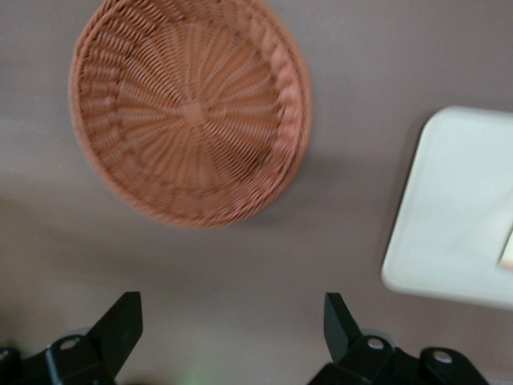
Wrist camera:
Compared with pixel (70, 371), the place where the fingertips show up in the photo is higher.
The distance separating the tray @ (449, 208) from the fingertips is 388 mm.
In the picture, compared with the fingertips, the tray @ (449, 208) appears higher.
